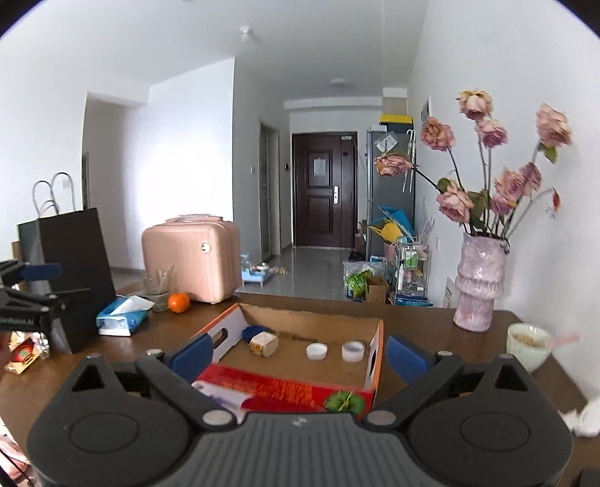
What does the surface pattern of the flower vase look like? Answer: Mottled pink and white
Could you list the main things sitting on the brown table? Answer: Black paper bag, pink case, tissue pack, orange fruit, glass, open cardboard box, vase of flowers, bowl
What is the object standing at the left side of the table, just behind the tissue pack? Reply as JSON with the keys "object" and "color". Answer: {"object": "paper bag", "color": "black"}
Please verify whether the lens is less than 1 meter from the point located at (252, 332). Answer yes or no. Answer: yes
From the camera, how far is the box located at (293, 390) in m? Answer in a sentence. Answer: It's roughly 0.37 meters from the lens.
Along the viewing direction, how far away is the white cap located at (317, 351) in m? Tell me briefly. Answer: Estimated at 0.53 meters.
